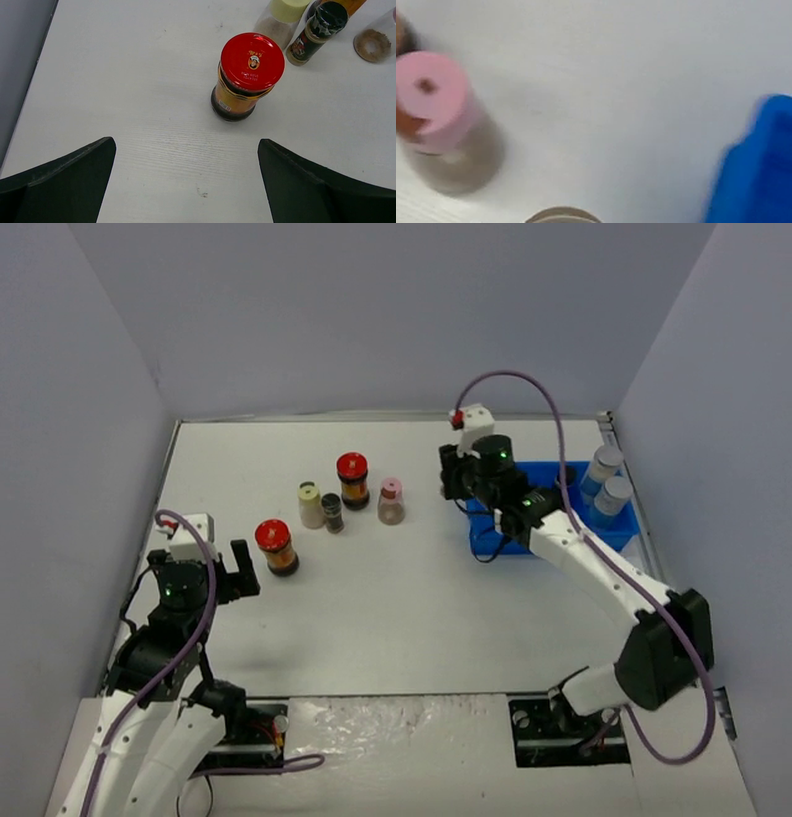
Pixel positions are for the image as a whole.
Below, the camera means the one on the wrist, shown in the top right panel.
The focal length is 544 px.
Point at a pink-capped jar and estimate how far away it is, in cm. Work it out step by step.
Location: (435, 111)
Edges: (403, 142), (476, 100)
Size in pixels = √((476 − 403)² + (142 − 100)²) = 84 px
True size ≈ 4.4 cm
Distance = focal length × true size / size in pixels = 544 × 4.4 / 84 = 28.5 cm
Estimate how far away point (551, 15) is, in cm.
40.6
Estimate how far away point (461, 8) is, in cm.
40.7
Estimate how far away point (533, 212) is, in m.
0.367
